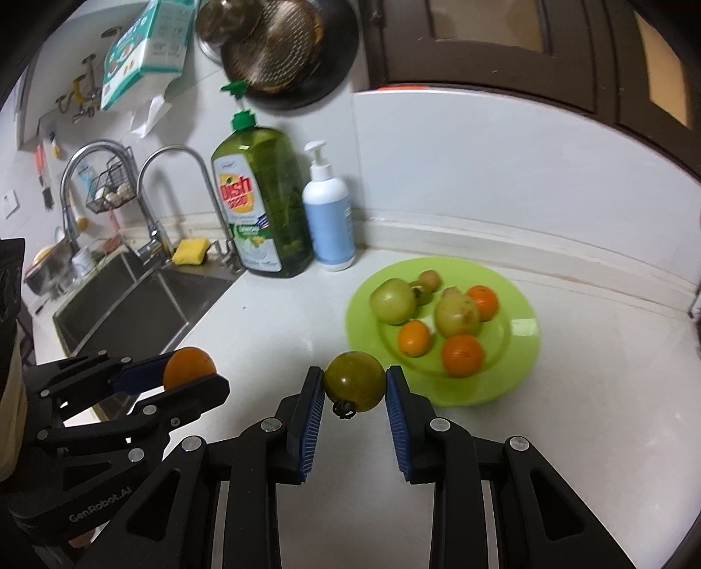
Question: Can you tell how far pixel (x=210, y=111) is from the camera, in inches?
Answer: Looks like 14 inches.

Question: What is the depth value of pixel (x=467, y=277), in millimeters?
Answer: 335 millimeters from the camera.

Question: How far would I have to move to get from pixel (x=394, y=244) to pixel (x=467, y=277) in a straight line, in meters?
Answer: Roughly 0.13 meters in a straight line.

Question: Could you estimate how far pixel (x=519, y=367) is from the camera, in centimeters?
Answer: About 22 centimeters from the camera.

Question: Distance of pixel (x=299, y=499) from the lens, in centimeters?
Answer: I'd say 17 centimeters.

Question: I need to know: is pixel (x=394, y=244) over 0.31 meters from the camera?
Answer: Yes.

